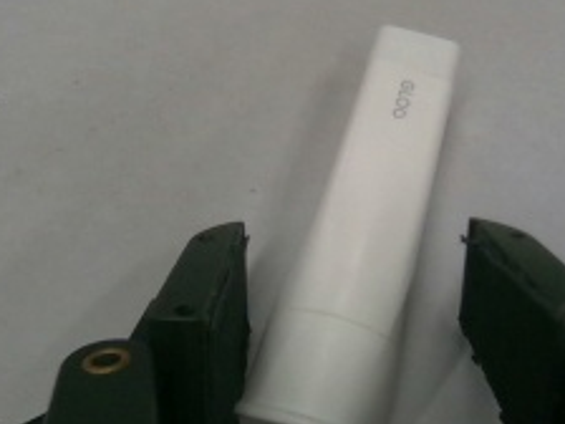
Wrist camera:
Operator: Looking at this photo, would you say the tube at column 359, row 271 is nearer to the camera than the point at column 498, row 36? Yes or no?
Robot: Yes.
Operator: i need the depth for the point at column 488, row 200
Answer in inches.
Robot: That's 4.9in.
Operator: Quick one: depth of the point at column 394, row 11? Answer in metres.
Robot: Maybe 0.152m.
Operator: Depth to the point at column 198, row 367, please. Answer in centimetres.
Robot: The depth is 6.7cm.
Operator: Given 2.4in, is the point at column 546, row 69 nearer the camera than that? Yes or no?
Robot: No.
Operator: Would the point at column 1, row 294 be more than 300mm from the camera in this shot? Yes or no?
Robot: No.
